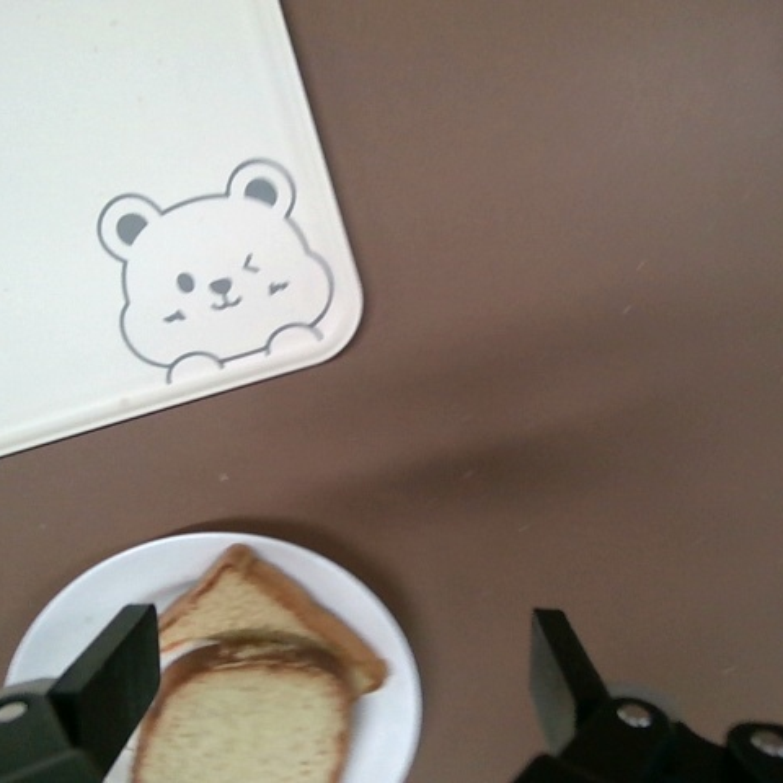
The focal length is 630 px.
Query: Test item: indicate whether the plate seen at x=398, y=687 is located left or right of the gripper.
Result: Right
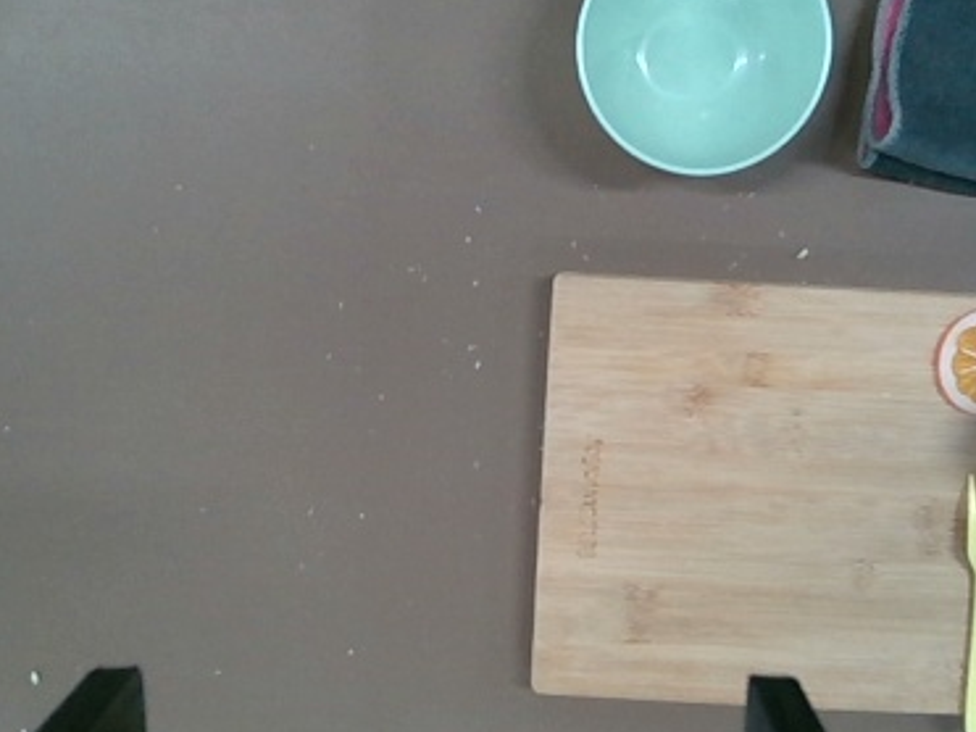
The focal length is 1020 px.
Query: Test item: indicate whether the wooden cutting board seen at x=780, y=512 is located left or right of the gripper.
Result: Right
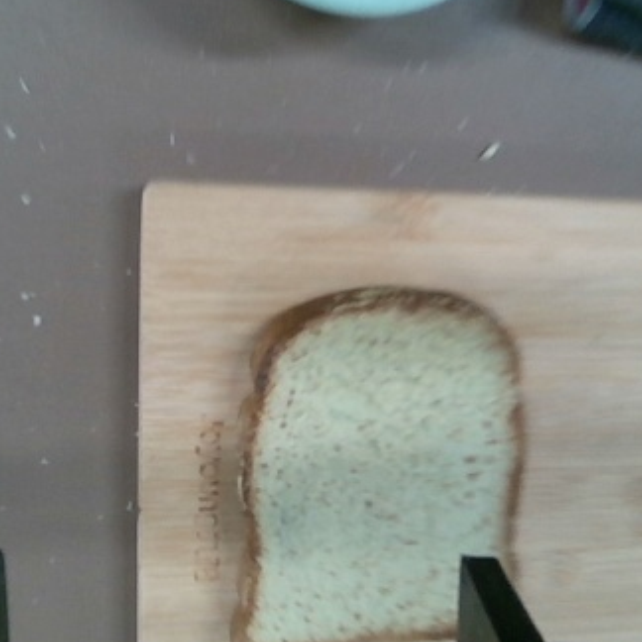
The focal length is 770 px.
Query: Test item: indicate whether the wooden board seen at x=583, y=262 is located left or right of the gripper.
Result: Right
